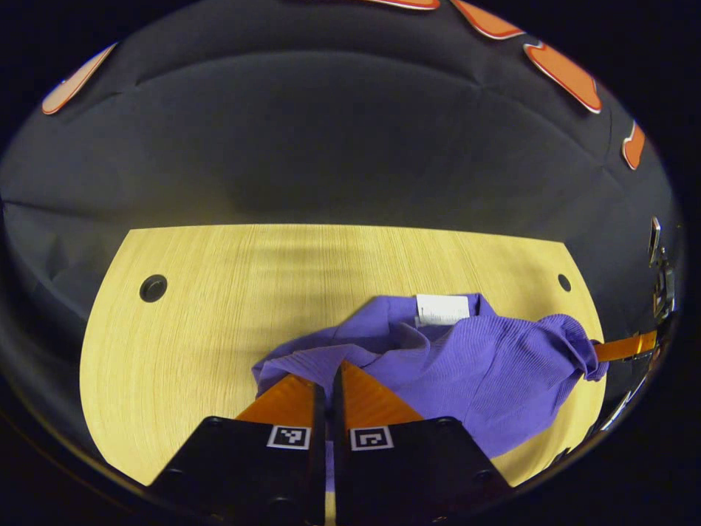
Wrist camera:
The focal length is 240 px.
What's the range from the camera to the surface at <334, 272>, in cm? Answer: About 36.7 cm from the camera.
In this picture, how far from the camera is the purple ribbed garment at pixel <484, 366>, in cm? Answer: I'd estimate 25.1 cm.
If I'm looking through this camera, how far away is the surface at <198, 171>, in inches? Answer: Roughly 10.0 in.
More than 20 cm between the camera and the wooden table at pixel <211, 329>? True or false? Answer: true
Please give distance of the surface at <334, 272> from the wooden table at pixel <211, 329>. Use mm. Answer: roughly 211 mm
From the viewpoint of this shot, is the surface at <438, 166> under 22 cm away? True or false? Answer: false
